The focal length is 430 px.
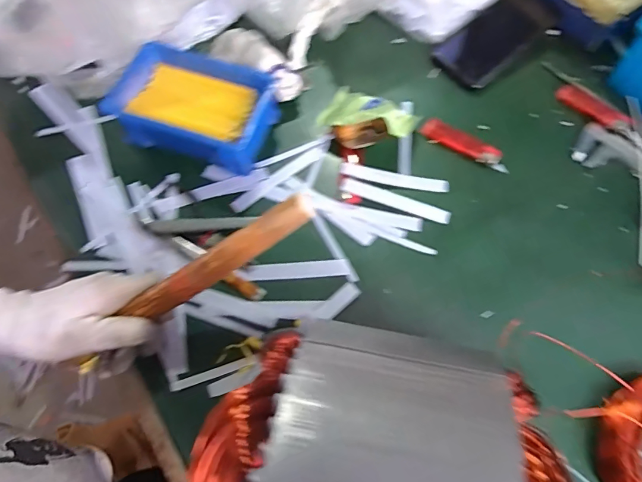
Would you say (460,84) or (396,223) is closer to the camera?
(396,223)

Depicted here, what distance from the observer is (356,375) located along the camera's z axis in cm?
19.9

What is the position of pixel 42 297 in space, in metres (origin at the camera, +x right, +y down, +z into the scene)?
(-0.212, 0.044, 0.352)

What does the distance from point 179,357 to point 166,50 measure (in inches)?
12.42

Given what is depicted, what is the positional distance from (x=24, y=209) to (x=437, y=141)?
137.2cm

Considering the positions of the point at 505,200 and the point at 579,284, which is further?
the point at 505,200

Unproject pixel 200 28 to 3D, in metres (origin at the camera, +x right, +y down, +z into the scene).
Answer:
(-0.144, -0.257, 0.536)

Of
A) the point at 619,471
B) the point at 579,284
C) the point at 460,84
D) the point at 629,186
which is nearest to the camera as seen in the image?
the point at 619,471

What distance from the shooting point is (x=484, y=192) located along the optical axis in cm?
44.1

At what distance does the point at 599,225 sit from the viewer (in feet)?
1.380

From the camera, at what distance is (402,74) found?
0.513 meters

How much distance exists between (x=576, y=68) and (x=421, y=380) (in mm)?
516

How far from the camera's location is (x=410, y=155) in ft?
1.489

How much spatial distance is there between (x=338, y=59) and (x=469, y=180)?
222 mm

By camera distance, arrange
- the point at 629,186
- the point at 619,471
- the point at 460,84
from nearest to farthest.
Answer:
1. the point at 619,471
2. the point at 629,186
3. the point at 460,84

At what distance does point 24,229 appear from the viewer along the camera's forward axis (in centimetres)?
135.9

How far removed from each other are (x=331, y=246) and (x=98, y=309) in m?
0.198

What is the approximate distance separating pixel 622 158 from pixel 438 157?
8.11 inches

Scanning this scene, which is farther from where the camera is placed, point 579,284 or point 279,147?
point 279,147

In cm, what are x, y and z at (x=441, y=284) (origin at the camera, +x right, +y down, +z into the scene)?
(11.7, 4.1, 40.3)

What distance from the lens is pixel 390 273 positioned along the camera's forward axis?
0.410 meters

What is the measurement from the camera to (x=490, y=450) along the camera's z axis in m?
0.177

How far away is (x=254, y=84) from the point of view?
1.488 feet
